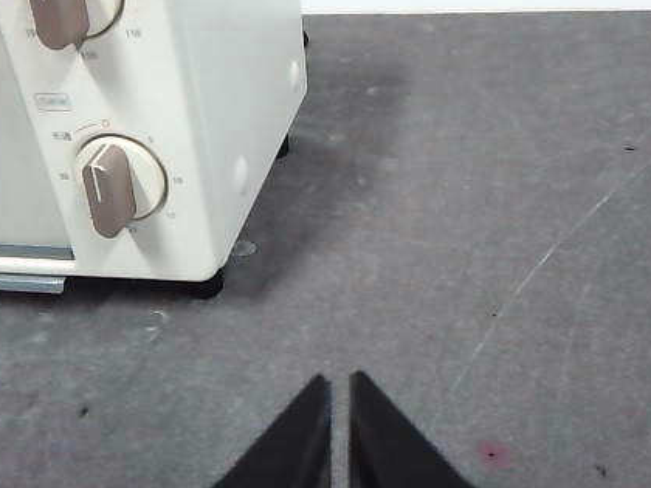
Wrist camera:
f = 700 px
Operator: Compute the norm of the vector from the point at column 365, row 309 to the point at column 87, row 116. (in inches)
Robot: ~6 in.
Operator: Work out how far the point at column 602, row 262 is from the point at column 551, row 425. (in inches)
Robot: ~4 in.
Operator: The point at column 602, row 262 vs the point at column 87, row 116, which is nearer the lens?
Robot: The point at column 87, row 116.
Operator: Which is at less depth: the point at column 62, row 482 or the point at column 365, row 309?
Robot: The point at column 62, row 482.
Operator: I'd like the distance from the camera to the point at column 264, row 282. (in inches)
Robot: ~13 in.
